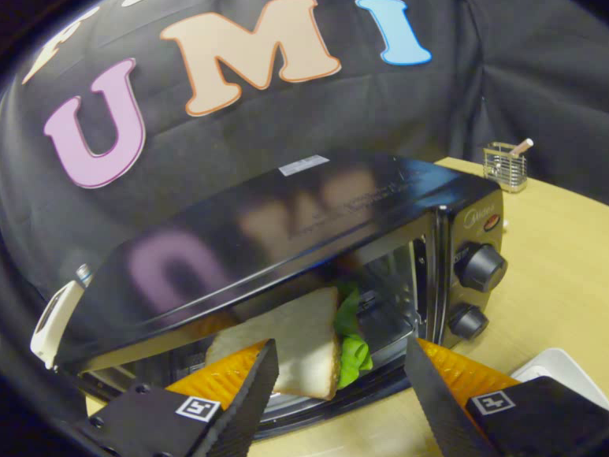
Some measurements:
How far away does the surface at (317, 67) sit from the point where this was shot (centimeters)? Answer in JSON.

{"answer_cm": 47.4}

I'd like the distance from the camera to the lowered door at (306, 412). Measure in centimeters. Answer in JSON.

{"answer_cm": 16.7}

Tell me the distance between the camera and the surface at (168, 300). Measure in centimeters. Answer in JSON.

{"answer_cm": 11.1}

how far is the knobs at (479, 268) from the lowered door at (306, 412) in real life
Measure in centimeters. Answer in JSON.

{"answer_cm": 19.2}

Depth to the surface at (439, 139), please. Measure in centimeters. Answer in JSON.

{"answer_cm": 63.5}

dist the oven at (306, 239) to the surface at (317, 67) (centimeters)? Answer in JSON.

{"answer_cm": 54.9}

